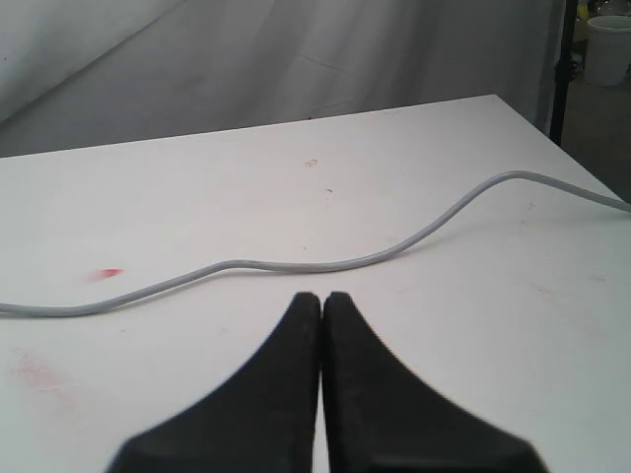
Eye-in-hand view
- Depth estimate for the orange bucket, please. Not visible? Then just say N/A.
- N/A
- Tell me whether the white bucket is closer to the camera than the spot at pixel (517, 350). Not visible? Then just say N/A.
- Nope
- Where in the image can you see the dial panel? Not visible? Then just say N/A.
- N/A
